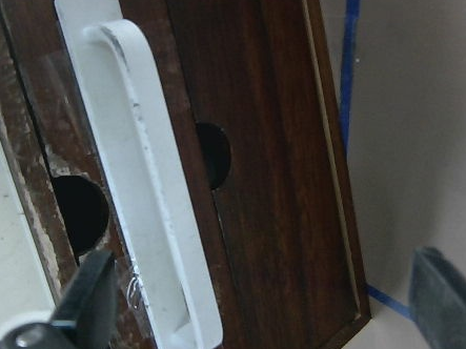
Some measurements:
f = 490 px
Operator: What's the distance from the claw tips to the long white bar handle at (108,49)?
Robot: 0.108 meters
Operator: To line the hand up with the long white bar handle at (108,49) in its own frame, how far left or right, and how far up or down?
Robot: 0.062 meters to the left, 0.063 meters up
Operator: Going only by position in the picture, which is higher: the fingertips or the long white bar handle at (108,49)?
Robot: the long white bar handle at (108,49)
